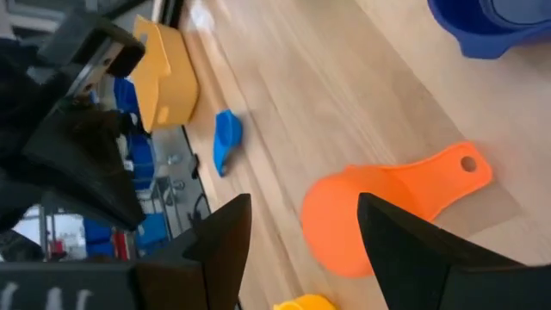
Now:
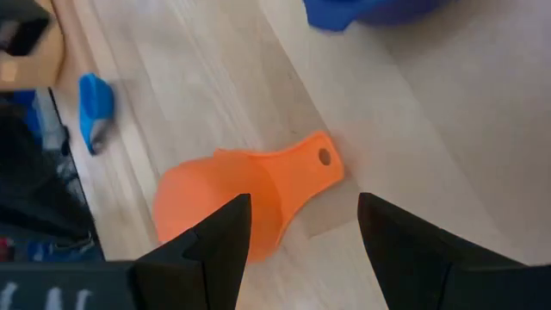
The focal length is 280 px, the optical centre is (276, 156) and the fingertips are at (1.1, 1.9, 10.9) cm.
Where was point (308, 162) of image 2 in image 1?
[448, 170]
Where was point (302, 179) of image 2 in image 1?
[443, 186]
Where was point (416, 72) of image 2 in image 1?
out of view
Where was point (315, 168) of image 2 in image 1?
[457, 175]
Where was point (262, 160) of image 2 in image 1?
[397, 172]
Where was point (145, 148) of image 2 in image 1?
[272, 167]
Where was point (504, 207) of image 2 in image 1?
out of view
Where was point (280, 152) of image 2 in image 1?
[417, 163]
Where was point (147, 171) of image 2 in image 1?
[274, 187]
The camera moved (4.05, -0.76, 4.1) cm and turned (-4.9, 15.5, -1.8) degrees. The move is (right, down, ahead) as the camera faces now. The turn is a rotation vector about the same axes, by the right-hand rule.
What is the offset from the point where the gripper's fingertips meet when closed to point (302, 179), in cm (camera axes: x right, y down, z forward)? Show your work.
Match in image 1: (443, 186)
Lens distortion: small
With the camera's turn undone = (443, 186) rotated by (4.9, -15.5, 1.8) degrees = (352, 163)
Parallax in x = 352 - 302 = 50 px
Pixels from centre = 352 - 276 = 76 px
Depth = (focal length · move right - pixels from centre · move ahead) / parallax = (280 · 4.05 - 76 · 4.1) / 50 = (1134 - 311.6) / 50 = 822.4 / 50 = 16.4 cm
Right of the camera = (x - centre x) · depth / focal length = (302 - 276) · 16.4 / 280 = 1.5 cm
Down from the camera = (y - centre y) · depth / focal length = (179 - 156) · 16.4 / 280 = 1.3 cm
Offset = (right, down, depth) - fingertips = (1.5, 1.3, 16.4) - (1.1, 1.9, 10.9) = (0.4, -0.6, 5.5) cm
Would closing now pinch that exact spot? no
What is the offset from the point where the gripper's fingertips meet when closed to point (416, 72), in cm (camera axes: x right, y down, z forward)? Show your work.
Match in image 1: out of view, so can't triangulate
Estimated depth ≈ 12.4 cm
Right of the camera = (x - centre x) · depth / focal length = (416 - 276) · 12.4 / 280 = 6.2 cm
Down from the camera = (y - centre y) · depth / focal length = (72 - 156) · 12.4 / 280 = -3.7 cm
Offset = (right, down, depth) - fingertips = (6.2, -3.7, 12.4) - (1.1, 1.9, 10.9) = (5.1, -5.6, 1.5) cm
Would closing now pinch that exact spot? no
